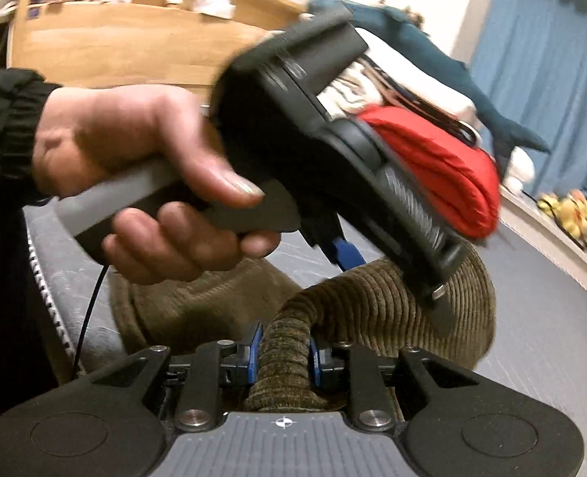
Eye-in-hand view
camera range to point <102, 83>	32 inches.
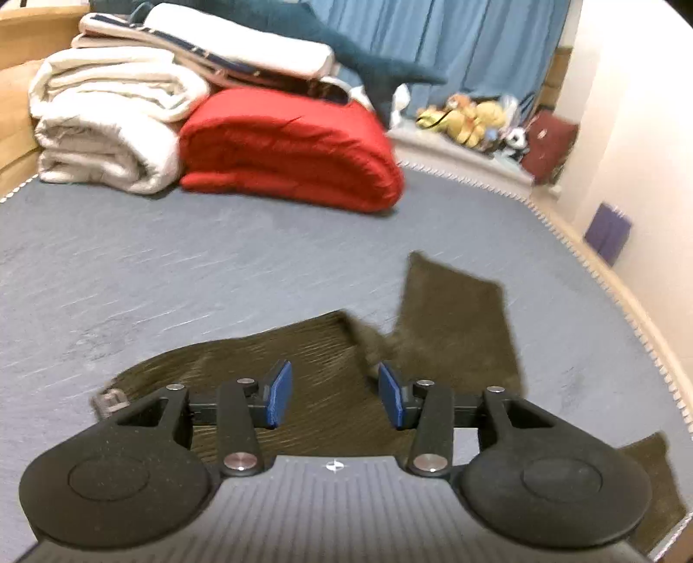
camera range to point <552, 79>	55 inches.
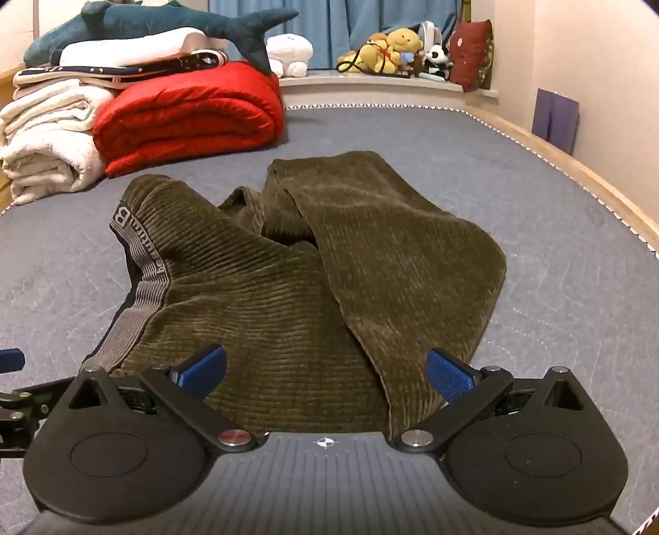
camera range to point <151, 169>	30 inches.
